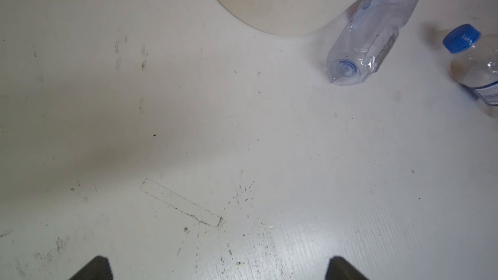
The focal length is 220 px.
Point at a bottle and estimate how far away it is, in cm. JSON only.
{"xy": [362, 46], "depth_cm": 23.0}
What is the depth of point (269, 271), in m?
0.227
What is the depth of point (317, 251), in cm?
24.2
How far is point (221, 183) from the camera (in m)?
0.228
